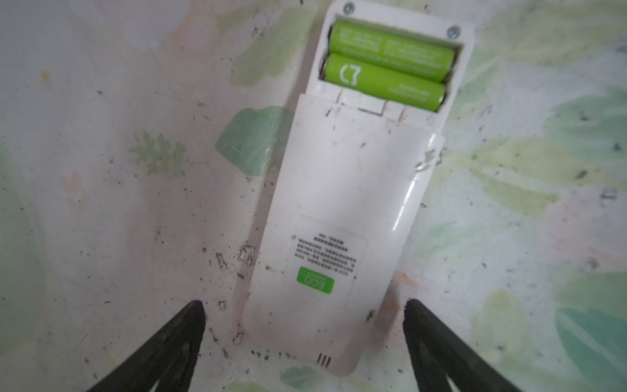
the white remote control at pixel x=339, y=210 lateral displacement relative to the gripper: Right: 14 mm.
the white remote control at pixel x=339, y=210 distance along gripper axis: 12 mm.
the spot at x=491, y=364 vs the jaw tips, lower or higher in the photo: Lower.
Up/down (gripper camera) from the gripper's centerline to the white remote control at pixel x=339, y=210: Up.
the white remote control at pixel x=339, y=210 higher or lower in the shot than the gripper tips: Higher.
